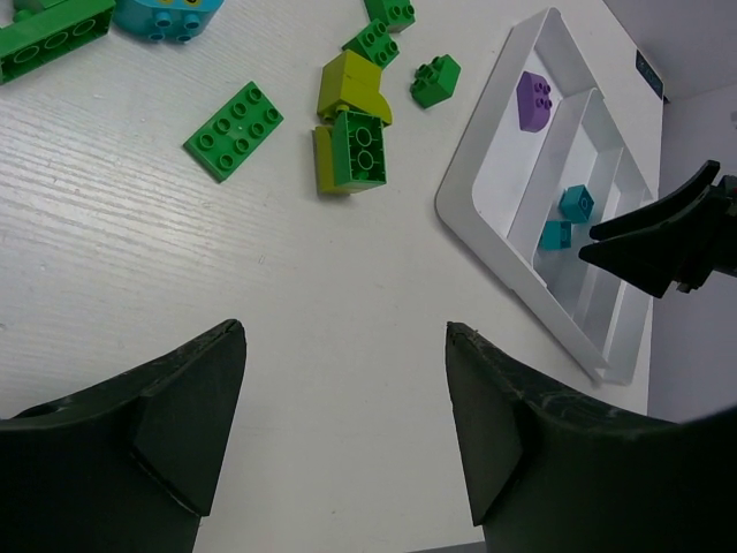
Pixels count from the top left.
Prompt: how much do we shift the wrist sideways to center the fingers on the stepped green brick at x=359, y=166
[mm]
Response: right 4 mm

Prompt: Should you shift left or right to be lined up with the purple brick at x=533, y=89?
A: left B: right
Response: B

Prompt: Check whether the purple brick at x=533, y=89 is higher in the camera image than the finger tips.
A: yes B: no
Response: A

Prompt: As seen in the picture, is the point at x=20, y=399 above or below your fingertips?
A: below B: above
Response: A

